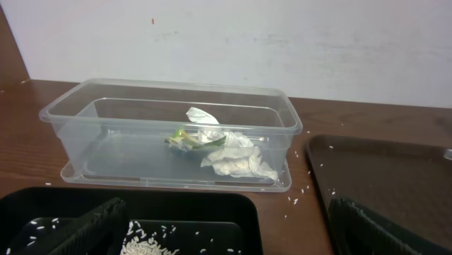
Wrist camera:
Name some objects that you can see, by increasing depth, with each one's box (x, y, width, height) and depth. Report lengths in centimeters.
black tray: [0, 188, 263, 67], 27.3 cm
clear plastic container: [40, 79, 262, 113], 27.8 cm
green vegetable scrap: [165, 129, 62, 22], 28.4 cm
crumpled white tissue: [186, 107, 92, 74], 30.7 cm
black tray: [307, 135, 145, 116], 35.2 cm

